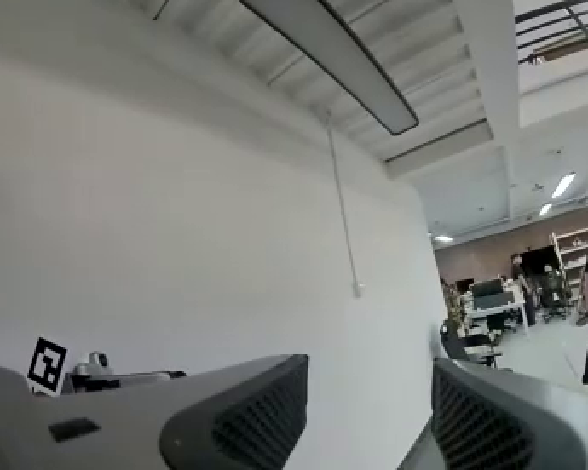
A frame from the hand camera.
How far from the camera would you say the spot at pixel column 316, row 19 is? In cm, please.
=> 79.7 centimetres.
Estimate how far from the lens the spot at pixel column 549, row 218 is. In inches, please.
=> 155.2 inches.
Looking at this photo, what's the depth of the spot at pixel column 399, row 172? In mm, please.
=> 2447 millimetres.
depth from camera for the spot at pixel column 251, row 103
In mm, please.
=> 1364 millimetres.
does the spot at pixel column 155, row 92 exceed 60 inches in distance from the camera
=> No.
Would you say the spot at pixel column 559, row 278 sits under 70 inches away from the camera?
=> No.
